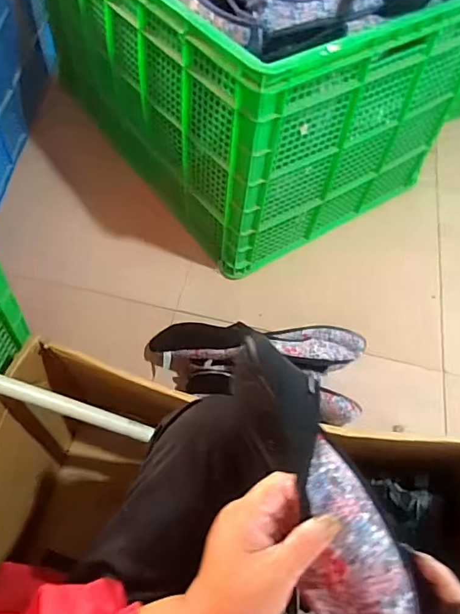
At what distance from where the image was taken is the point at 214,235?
3.693ft

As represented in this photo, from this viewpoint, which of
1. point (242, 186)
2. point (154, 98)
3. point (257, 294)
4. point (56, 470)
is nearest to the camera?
point (56, 470)

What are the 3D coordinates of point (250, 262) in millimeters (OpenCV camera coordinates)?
(45, -106, 1145)

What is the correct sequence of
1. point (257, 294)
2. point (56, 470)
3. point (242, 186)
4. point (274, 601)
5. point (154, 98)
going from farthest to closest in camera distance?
point (257, 294) > point (154, 98) > point (242, 186) > point (56, 470) > point (274, 601)

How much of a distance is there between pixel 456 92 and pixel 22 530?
4.197 ft

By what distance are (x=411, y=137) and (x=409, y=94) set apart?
15.9 centimetres

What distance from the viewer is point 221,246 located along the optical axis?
43.78 inches

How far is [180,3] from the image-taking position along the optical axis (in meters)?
0.829

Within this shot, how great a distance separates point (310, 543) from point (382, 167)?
3.389 ft

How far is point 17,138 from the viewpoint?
1.308m

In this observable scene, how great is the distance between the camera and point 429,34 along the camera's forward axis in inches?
36.11

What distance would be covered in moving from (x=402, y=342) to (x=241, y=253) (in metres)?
0.399

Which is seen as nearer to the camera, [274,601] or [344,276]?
[274,601]

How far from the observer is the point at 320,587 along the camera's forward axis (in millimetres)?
360

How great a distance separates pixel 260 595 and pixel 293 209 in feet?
2.871

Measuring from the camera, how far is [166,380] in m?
1.009

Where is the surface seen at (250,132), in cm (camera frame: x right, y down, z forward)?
(3.3, -29.8, 82.6)

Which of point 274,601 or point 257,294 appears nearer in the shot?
point 274,601

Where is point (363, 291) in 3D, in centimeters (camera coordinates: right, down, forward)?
(30.6, -3.6, 113.9)

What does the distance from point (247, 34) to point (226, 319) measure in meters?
0.573

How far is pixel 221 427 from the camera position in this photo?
47.3 cm

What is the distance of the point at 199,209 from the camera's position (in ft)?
3.681

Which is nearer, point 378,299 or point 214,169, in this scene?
point 214,169
